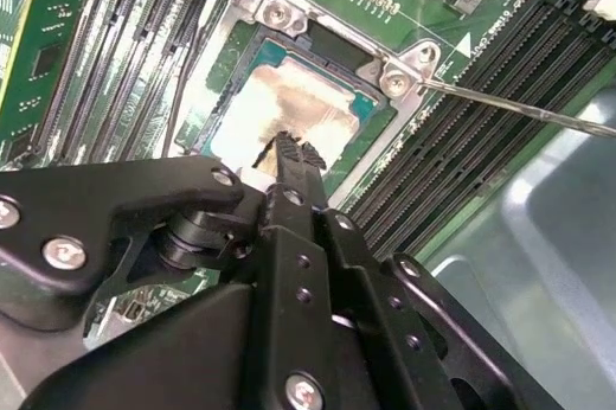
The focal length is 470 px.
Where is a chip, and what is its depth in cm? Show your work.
Pixel: (49, 56)
Opposite edges: (40, 75), (53, 43)
Apparent size = sqrt((53 - 40)^2 + (75 - 43)^2) = 35 px
Physical size: about 1.1 cm
Distance from the camera = focal length * physical size / apparent size = 470 * 1.1 / 35 = 14.8 cm
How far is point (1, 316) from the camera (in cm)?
6.6
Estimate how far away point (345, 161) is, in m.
0.18
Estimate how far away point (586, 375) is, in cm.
13.3
